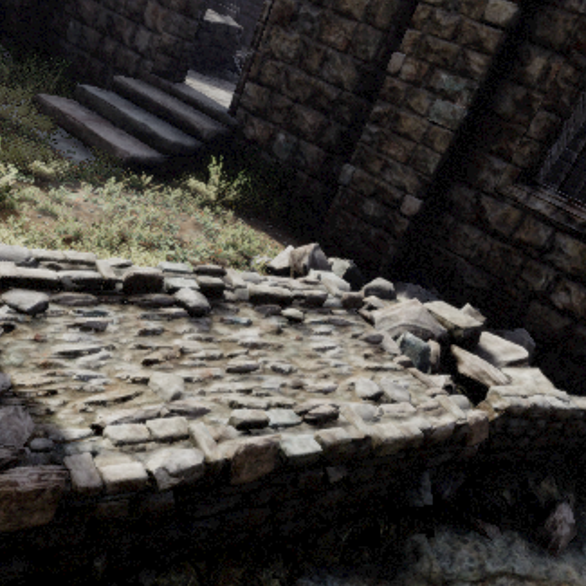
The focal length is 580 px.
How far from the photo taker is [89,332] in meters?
3.57

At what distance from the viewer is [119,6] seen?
11.3 metres

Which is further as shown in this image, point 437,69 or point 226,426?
point 437,69

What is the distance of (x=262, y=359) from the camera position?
13.6 ft

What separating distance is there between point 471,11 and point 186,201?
4.64 metres

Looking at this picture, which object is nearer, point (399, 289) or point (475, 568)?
point (475, 568)

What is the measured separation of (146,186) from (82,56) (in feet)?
17.2

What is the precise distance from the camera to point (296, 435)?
3343 mm

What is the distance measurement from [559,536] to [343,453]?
8.12ft

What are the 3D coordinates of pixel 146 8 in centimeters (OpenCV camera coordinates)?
(-271, -528, 1093)

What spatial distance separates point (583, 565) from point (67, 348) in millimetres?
4447

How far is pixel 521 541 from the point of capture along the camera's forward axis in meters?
4.66

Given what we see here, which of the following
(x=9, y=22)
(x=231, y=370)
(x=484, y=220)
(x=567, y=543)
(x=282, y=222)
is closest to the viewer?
(x=231, y=370)

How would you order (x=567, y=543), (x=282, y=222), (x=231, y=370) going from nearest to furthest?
(x=231, y=370) < (x=567, y=543) < (x=282, y=222)

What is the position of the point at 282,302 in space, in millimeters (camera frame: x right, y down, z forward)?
(-92, 83, 4915)

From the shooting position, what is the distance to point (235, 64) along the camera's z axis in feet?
53.7

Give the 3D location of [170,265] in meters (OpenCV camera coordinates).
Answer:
(-0.95, -0.20, 4.50)

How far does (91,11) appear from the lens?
1171cm

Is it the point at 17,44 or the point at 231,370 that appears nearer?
the point at 231,370

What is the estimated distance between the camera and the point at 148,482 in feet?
8.62

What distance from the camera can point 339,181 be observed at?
29.0ft

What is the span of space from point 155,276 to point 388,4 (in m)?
6.40

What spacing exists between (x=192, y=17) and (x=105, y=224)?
584cm
